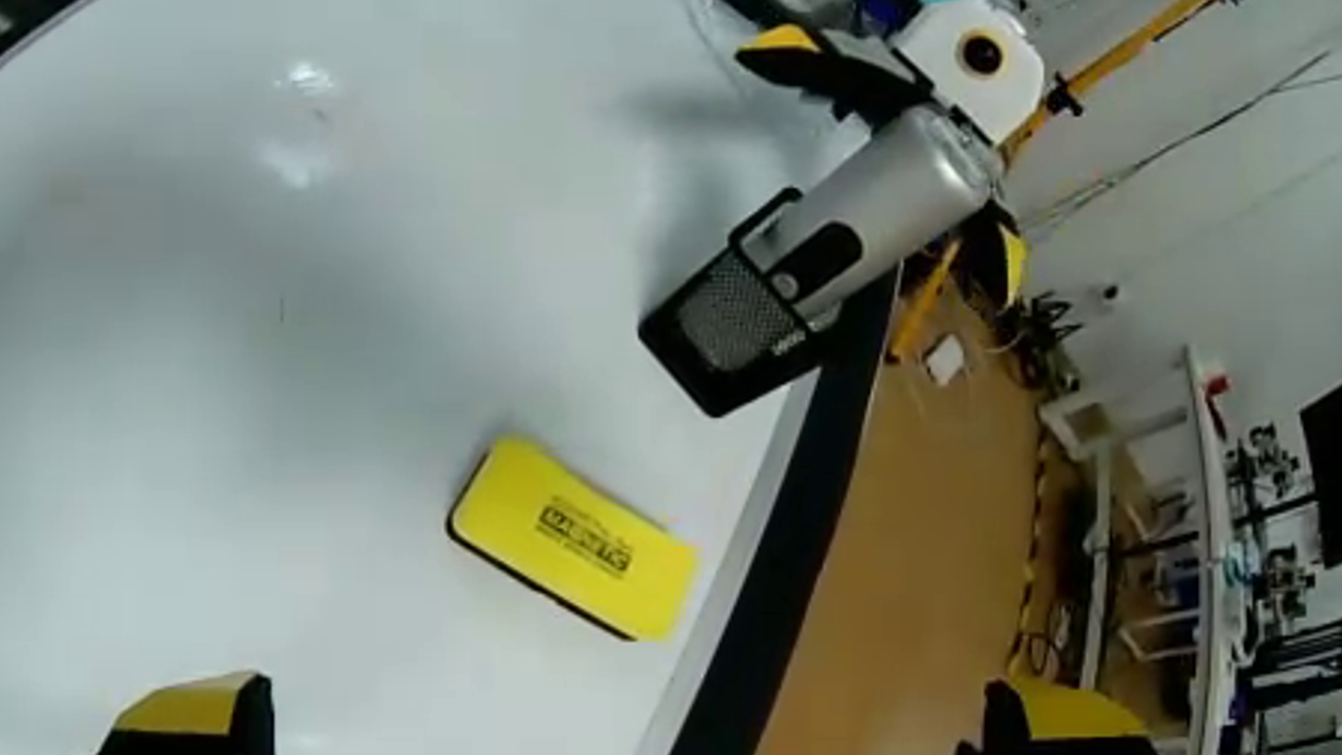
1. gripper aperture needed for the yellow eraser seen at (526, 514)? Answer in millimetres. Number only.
51
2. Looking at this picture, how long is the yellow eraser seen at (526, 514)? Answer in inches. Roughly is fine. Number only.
4
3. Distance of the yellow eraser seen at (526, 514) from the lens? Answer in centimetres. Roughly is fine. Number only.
27
